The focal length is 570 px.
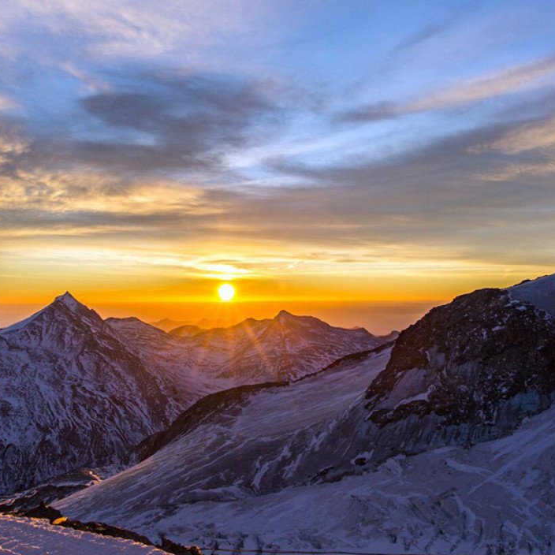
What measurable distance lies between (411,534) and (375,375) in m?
29.0

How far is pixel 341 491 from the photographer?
32.7 meters

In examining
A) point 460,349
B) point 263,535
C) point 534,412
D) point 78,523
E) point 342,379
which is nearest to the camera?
point 78,523

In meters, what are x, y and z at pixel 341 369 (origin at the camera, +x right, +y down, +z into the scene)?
(7.28, 10.47, 64.46)

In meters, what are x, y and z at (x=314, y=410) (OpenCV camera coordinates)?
(3.28, 11.97, 50.86)

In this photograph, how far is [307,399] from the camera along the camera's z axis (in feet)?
181

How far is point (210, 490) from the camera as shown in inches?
1475

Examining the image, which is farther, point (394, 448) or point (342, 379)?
point (342, 379)

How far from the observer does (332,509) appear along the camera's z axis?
30.4m

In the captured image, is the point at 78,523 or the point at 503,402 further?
the point at 503,402

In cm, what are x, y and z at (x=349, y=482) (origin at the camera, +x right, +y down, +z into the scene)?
(434, 1240, 3409)

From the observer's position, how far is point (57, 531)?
438 inches

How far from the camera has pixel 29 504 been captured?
197 feet

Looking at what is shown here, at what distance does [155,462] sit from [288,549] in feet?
83.4

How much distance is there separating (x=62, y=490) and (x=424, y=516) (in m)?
48.7

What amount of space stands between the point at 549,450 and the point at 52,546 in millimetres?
29048

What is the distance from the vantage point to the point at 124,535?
12.4 meters

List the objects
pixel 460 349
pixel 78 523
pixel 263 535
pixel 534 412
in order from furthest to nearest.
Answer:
pixel 460 349 → pixel 534 412 → pixel 263 535 → pixel 78 523

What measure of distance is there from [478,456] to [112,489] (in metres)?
26.4

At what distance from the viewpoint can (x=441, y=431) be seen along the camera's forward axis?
3720 centimetres

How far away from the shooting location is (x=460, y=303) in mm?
46796

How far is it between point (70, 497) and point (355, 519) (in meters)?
27.6

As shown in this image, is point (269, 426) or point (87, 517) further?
point (269, 426)
